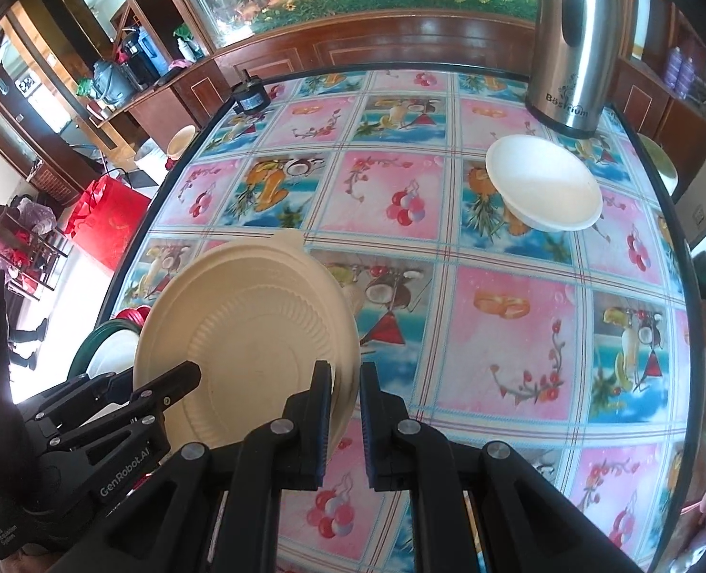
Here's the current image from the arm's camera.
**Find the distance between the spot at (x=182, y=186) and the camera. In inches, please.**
16.1 in

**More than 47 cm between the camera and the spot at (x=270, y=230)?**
no

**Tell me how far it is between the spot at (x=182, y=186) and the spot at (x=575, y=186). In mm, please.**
553 mm

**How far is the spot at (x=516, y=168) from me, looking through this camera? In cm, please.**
27.0 cm

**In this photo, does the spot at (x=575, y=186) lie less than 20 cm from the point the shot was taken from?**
no

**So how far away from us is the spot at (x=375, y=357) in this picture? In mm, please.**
238 mm

